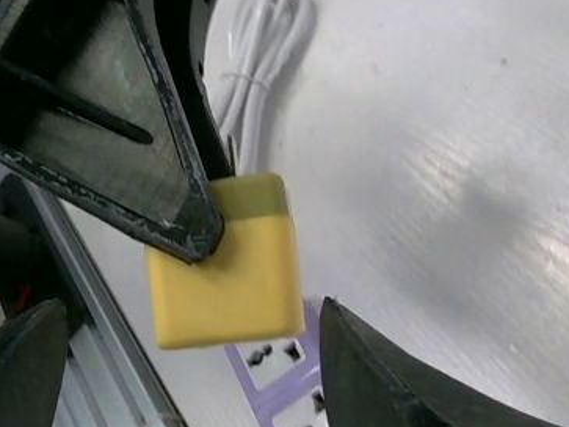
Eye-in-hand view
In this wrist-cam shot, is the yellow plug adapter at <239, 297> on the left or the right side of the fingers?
Right.

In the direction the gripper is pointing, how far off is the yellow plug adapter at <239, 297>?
About 0.011 metres.

